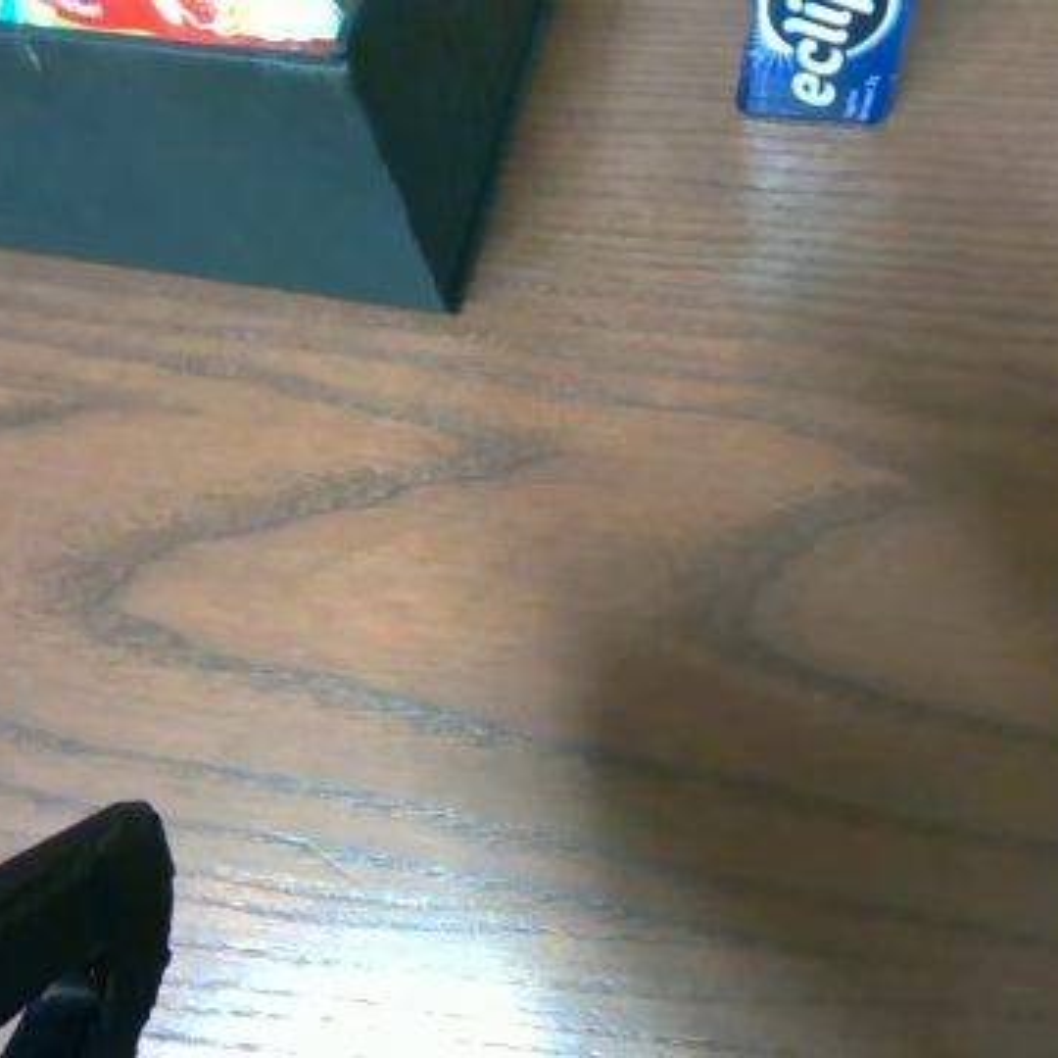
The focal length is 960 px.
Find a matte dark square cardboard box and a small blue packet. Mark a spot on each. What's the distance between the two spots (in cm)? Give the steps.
Matte dark square cardboard box: at (224, 163), depth: about 19.1 cm
Small blue packet: at (824, 48), depth: about 22.4 cm
Difference in the image plane: about 13.4 cm
Depth difference = 22.4 - 19.1 = 3.3 cm
Total distance = sqrt(difference in the image plane^2 + depth difference^2) = sqrt(13.4^2 + 3.3^2) = 13.8 cm
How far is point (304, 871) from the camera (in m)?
0.189
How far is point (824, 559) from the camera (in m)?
0.203
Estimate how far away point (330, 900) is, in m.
0.187
